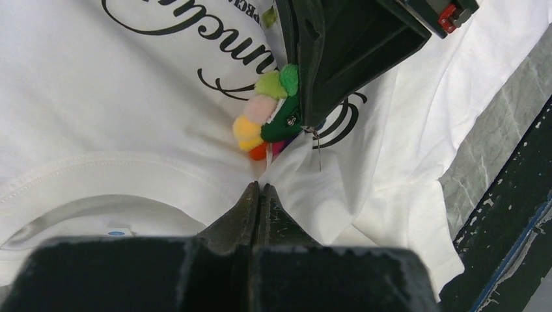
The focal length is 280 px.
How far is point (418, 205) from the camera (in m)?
0.227
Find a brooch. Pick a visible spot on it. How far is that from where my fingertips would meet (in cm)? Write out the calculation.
Where the fingertips would meet: pixel (263, 190), depth ≈ 14.9 cm
Brooch: pixel (267, 117), depth ≈ 14.8 cm
Ahead = object depth − fingertip depth = 14.8 − 14.9 = -0.1 cm
Right of the fingertips ≈ 0.2 cm
Down from the fingertips ≈ -3.9 cm
Total distance = √(ahead² + right² + down²) = √((-0.1)² + 0.2² + (-3.9)²) = 3.9 cm
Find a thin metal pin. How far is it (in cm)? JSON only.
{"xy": [318, 147], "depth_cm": 20.0}
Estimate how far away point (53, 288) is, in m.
0.031
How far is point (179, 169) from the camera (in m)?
0.180
